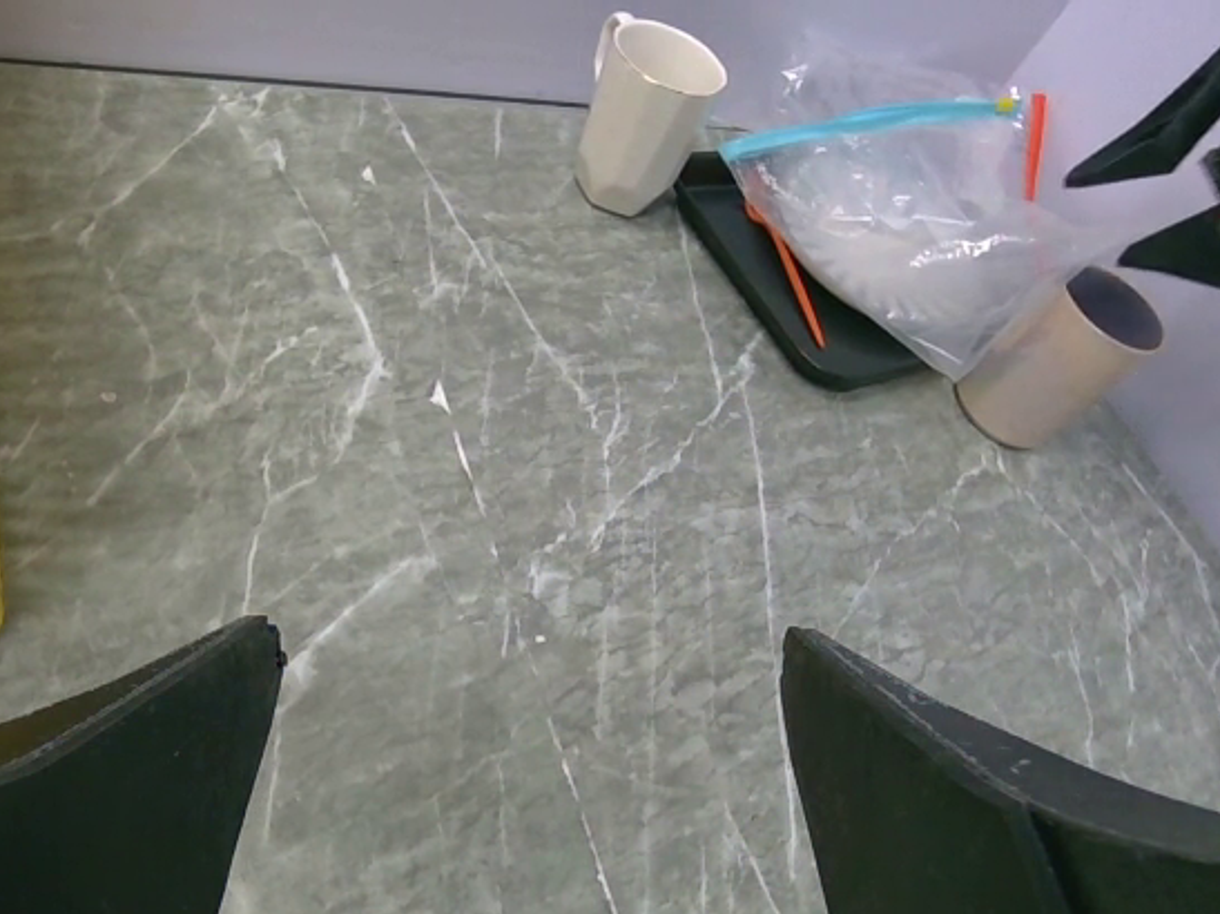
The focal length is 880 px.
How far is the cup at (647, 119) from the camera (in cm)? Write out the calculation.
True size: about 7.6 cm
Edge pixels: (592, 106), (698, 132)
Size in the image = sqrt((698 - 592)^2 + (132 - 106)^2) = 109 px
Distance from the camera = focal length * true size / size in the image = 880 * 7.6 / 109 = 61.4 cm
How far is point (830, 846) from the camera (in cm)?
12.1
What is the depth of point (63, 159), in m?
0.524
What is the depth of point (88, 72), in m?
0.568
